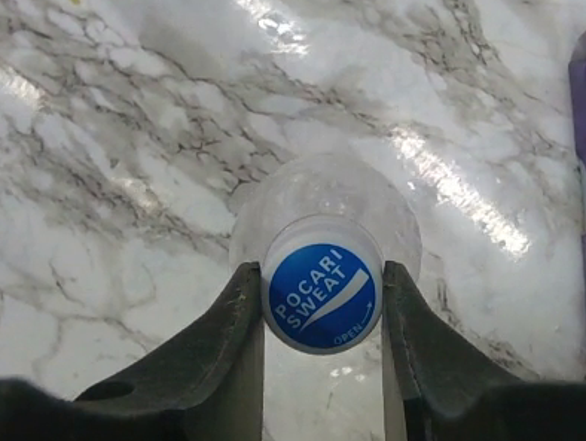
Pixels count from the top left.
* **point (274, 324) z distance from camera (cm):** 12.7
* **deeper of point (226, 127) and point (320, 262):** point (226, 127)
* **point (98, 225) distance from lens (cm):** 37.8
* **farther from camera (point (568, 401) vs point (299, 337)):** point (299, 337)
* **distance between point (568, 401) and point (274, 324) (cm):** 9.7
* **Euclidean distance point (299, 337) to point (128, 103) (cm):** 26.4
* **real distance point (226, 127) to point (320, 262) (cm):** 23.7
